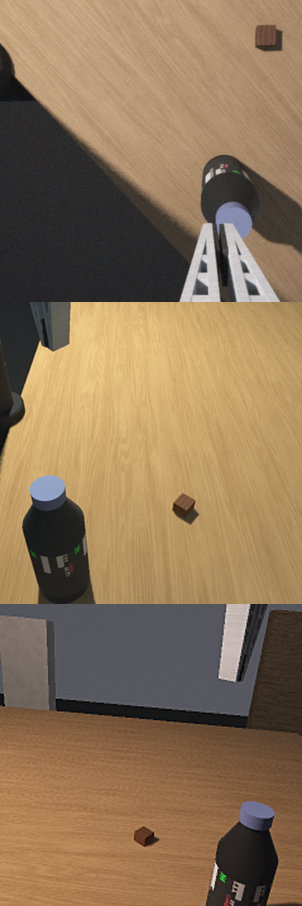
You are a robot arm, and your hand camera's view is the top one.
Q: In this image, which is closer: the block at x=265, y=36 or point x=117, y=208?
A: block at x=265, y=36
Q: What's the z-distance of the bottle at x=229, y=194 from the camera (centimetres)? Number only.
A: 27
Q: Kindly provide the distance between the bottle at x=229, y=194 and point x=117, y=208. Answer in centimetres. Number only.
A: 97
